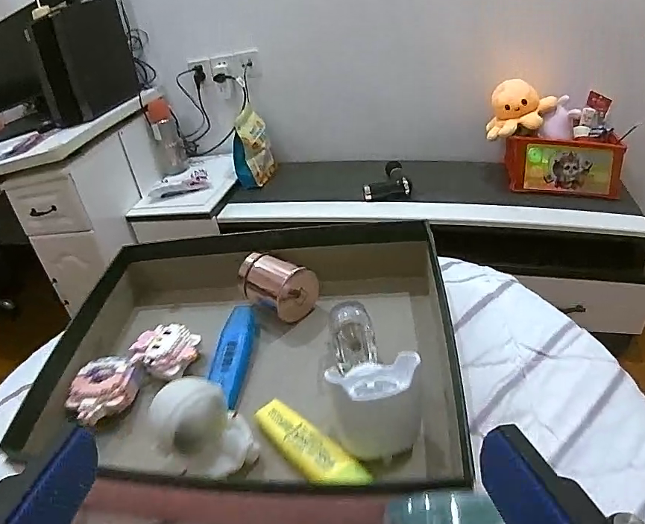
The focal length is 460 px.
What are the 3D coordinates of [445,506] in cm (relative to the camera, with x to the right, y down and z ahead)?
(5.7, 10.6, 17.8)

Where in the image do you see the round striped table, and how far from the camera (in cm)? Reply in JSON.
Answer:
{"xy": [556, 370], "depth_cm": 29.1}

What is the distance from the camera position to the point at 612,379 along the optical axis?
275 millimetres

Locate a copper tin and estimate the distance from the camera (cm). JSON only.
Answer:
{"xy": [280, 285], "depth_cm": 34.9}

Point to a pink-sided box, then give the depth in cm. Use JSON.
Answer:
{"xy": [236, 507], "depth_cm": 21.1}

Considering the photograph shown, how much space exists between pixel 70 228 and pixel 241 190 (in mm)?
523

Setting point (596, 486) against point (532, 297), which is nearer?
point (596, 486)

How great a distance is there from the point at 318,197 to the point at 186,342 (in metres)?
0.960

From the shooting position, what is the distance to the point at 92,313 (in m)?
0.348

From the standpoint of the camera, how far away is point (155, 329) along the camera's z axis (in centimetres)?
38.3

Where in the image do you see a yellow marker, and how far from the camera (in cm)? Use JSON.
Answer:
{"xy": [310, 444], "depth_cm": 25.6}

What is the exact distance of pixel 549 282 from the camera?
3.567 feet

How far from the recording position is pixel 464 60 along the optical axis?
1.194 metres

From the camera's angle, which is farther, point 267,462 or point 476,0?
point 476,0

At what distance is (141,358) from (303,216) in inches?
34.48

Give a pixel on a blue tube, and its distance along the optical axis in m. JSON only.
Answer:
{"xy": [233, 351], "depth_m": 0.329}

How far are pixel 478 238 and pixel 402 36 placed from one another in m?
0.612

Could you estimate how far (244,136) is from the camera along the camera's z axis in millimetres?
1296

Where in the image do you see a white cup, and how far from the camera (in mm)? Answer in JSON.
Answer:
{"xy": [377, 407], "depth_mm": 239}

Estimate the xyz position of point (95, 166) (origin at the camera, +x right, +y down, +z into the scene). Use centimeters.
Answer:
(-62.9, -27.9, 116.0)

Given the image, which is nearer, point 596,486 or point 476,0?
point 596,486

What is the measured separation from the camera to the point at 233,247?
15.67 inches

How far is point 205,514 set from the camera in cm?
22.0
